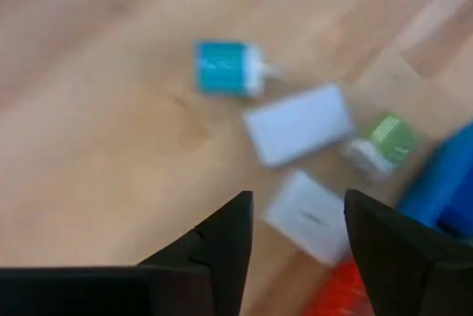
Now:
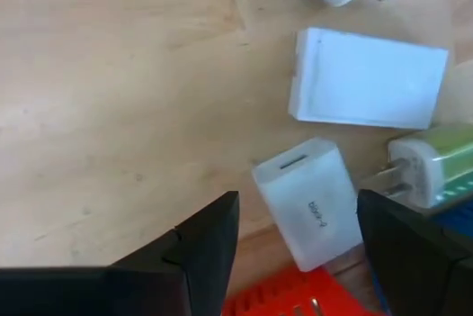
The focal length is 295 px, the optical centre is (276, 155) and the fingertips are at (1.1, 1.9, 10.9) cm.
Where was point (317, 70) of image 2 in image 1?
[267, 135]
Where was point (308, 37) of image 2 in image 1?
[251, 121]
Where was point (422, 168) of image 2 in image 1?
[364, 156]
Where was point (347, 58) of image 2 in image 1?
[278, 119]
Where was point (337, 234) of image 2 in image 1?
[335, 229]
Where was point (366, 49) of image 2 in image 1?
[286, 109]
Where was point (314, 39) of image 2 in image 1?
[253, 120]
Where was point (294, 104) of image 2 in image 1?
[263, 159]
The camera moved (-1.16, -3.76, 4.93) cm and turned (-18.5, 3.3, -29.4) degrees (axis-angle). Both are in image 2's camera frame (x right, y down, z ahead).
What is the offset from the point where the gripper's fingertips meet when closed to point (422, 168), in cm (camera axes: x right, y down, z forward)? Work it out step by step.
In image 1: (364, 156)
Lens distortion: small
Without the rotation = (364, 156) rotated by (18.5, -3.3, 29.4) degrees = (361, 103)
Parallax in y = 103 - 168 = -65 px
Pixels from centre = 103 - 155 = -52 px
Depth = (focal length × move down - pixels from centre × move ahead) / parallax = (295 × (-3.76) - (-52) × 4.93) / (-65) = (-1109.2 - (-256.36)) / (-65) = -852.84 / (-65) = 13.1 cm
Right of the camera = (x - centre x) × depth / focal length = (422 - 276) × 13.1 / 295 = 6.5 cm
Down from the camera = (y - centre y) × depth / focal length = (168 - 155) × 13.1 / 295 = 0.6 cm
From the fingertips = (right, down, depth) - fingertips = (6.5, 0.6, 13.1) - (1.1, 1.9, 10.9) = (5.4, -1.3, 2.2) cm
Between the fingers? no
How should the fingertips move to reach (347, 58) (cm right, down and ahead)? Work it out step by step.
In image 1: (278, 119)
Lens distortion: small
Without the rotation = (278, 119) rotated by (18.5, -3.3, 29.4) degrees = (306, 21)
Parallax in x = 306 - 347 = -41 px
Pixels from centre = 306 - 276 = 30 px
Depth = (focal length × move right - pixels from centre × move ahead) / parallax = (295 × (-1.16) - 30 × 4.93) / (-41) = (-342.2 - 147.9) / (-41) = -490.1 / (-41) = 12.0 cm
Right of the camera = (x - centre x) × depth / focal length = (347 - 276) × 12.0 / 295 = 2.9 cm
Down from the camera = (y - centre y) × depth / focal length = (58 - 155) × 12.0 / 295 = -3.9 cm
From the fingertips = (right, down, depth) - fingertips = (2.9, -3.9, 12.0) - (1.1, 1.9, 10.9) = (1.8, -5.8, 1.1) cm
Between the fingers? no
